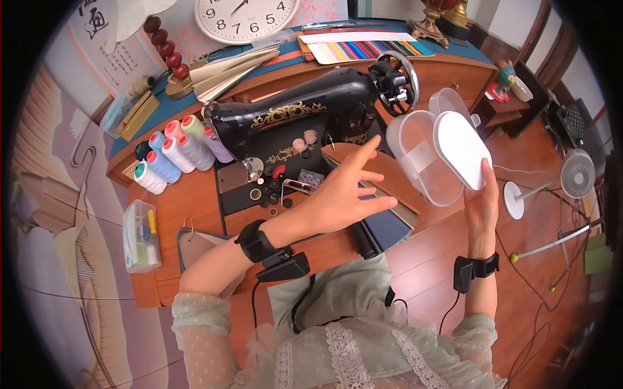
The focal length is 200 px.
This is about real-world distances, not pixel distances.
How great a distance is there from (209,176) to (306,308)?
0.417 m

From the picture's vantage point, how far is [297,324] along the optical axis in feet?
1.391

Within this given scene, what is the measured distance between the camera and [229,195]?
417 mm

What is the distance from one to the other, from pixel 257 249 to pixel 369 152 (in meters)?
0.175

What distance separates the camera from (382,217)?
317 mm

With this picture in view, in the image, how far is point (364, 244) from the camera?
0.319 metres

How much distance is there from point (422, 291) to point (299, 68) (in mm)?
1206

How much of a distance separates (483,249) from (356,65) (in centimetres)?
45.8

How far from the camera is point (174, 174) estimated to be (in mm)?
405

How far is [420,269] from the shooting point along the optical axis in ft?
3.506

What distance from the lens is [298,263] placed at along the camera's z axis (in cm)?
23.6

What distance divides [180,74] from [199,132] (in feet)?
0.770

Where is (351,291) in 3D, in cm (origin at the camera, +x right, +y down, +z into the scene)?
(9.5, 24.4, 48.7)

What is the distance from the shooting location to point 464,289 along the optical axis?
0.243 metres

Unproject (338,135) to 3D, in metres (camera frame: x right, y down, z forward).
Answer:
(0.045, -0.129, 0.379)

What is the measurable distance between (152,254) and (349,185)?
1.529 feet

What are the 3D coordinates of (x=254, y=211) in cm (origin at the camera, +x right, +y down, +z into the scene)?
(-12.5, 2.3, 39.9)

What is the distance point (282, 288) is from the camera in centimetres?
56.5
